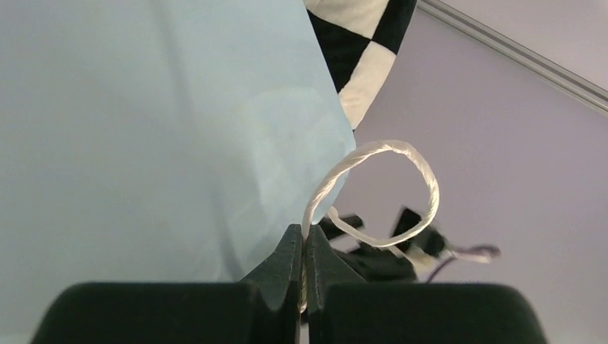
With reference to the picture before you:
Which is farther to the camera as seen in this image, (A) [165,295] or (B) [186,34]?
(B) [186,34]

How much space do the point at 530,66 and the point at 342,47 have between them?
1.765ft

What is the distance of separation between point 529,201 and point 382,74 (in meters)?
0.503

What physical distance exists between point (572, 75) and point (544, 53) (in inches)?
3.15

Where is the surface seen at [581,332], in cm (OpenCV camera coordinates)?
(64.7, 37.4, 78.1)

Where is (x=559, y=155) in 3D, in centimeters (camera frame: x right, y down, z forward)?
(59.2, -3.9, 78.6)

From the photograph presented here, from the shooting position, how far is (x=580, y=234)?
2.552ft

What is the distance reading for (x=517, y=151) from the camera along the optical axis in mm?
805

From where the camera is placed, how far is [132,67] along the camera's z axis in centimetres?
14.2

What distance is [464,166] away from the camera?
2.724ft

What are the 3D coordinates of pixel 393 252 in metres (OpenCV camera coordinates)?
(0.084, 0.075, 0.322)

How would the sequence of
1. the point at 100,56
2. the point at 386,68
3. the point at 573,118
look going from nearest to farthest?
the point at 100,56
the point at 386,68
the point at 573,118

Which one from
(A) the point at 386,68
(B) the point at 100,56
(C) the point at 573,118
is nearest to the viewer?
(B) the point at 100,56

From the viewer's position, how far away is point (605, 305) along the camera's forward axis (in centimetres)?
77.0

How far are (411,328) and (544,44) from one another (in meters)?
0.934

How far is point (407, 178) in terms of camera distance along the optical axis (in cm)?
86.2

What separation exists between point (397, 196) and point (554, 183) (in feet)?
1.175

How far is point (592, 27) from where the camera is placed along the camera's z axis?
0.662 m

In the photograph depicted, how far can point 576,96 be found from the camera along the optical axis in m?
0.776

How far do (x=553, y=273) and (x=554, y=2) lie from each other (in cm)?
58.7

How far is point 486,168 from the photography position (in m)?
0.820

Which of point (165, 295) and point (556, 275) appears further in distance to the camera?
point (556, 275)
